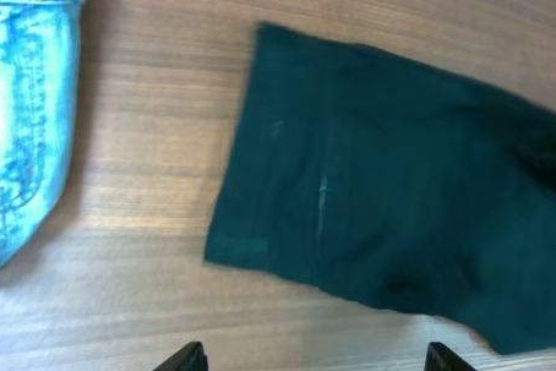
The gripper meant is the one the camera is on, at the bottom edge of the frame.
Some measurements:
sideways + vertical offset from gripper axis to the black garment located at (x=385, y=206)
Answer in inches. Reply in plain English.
The sideways and vertical offset from the gripper's axis to the black garment located at (x=385, y=206) is 2.7 inches to the right and 3.7 inches down.
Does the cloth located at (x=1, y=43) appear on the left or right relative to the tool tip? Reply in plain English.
To bring the tool in line with the cloth located at (x=1, y=43), nudge it left.
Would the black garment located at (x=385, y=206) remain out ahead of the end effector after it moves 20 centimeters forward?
Yes
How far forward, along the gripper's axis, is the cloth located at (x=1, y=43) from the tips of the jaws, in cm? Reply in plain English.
Projected onto the approach axis, the distance from the fingertips to the cloth located at (x=1, y=43) comes to 21.4 centimeters.
